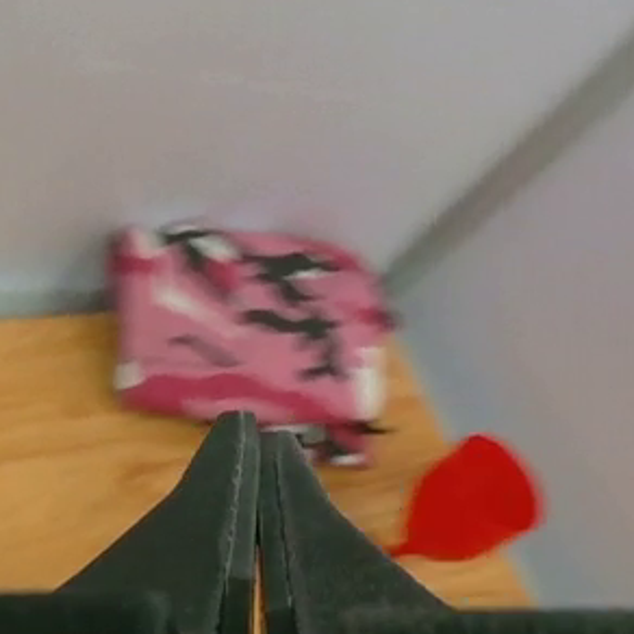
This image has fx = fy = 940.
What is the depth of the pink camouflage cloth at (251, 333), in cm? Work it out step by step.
Real size: about 24.3 cm
Endpoints: (115, 299), (382, 366)
Size in pixels = sqrt((382 - 115)^2 + (366 - 299)^2) = 275 px
Distance from the camera = focal length * real size / size in pixels = 940 * 24.3 / 275 = 83.1 cm
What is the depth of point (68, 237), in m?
0.730
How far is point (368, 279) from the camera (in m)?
0.902
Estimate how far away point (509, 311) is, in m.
0.987
